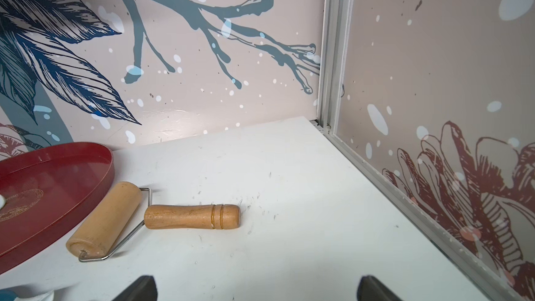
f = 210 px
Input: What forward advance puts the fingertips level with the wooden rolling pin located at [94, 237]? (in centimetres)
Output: approximately 10.7 cm
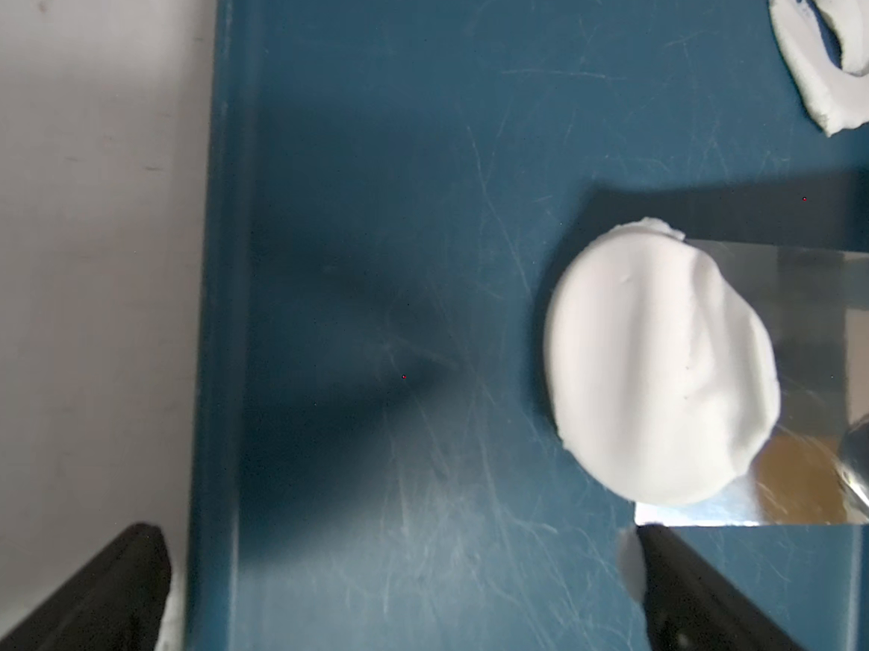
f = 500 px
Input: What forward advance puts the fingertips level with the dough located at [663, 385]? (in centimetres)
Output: approximately 4.4 cm
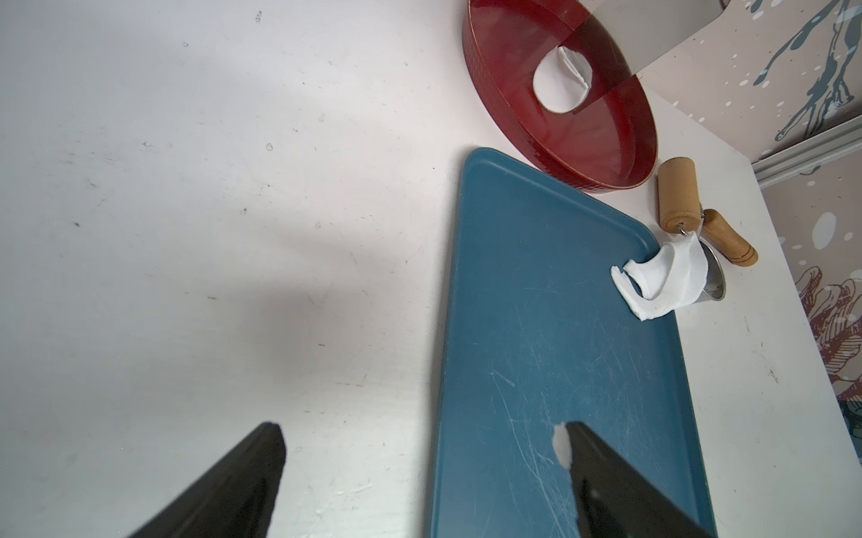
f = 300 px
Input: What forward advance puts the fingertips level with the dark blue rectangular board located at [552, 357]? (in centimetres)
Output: approximately 12.2 cm
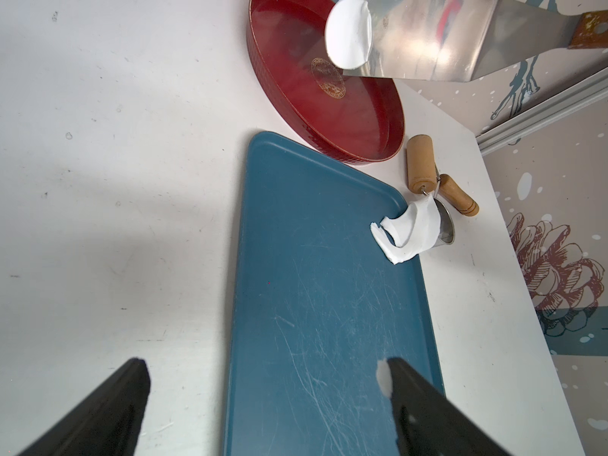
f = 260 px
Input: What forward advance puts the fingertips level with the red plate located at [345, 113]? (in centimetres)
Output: approximately 36.5 cm
